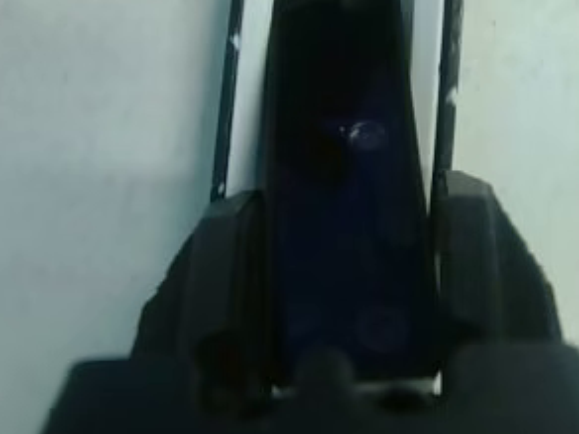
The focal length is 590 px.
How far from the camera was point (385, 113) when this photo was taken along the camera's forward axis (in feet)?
0.362

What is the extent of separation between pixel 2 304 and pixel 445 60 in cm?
11.6

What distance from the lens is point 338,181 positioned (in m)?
0.107

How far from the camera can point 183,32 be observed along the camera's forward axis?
15.0 cm

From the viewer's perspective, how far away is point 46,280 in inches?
5.70

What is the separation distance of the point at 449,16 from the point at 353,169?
4.7cm

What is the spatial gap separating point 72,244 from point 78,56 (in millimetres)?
46

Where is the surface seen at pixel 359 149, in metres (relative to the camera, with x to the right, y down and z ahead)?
(0.013, -0.013, 0.108)

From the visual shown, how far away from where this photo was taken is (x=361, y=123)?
0.111m

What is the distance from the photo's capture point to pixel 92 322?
144 mm

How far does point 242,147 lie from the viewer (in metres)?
0.122

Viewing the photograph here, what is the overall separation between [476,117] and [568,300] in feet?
0.170

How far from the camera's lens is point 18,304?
0.474 feet

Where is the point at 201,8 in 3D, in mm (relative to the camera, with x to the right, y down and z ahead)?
(-22, -52, 151)

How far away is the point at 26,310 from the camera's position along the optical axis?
0.144 meters

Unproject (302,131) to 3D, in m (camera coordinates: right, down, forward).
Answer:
(0.003, -0.016, 0.112)

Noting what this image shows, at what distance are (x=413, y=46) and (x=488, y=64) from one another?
0.035 metres
